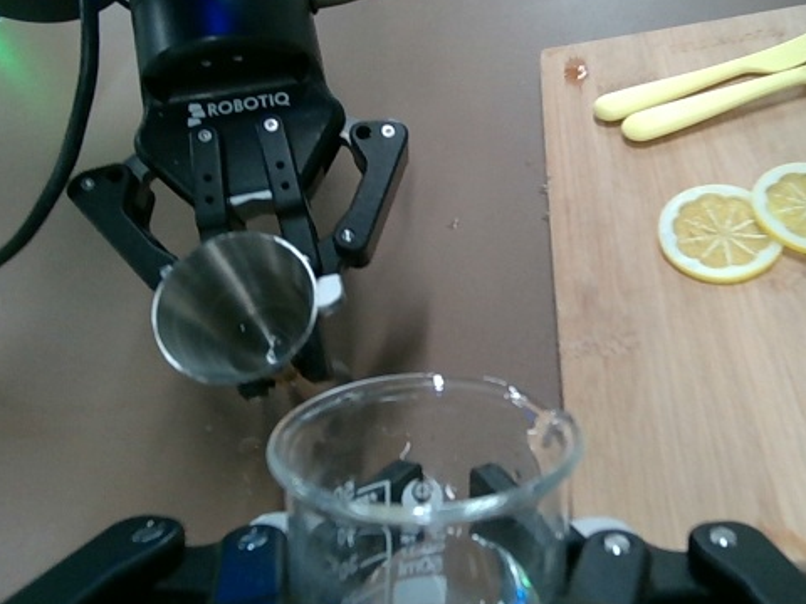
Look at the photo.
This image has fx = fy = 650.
- width of the silver jigger in scene: 5 cm
- measured depth of the cup at pixel [420, 480]: 14 cm
- 3D dist the cup at pixel [420, 480] to the silver jigger at pixel [234, 309]: 9 cm
- the silver jigger observed depth: 20 cm
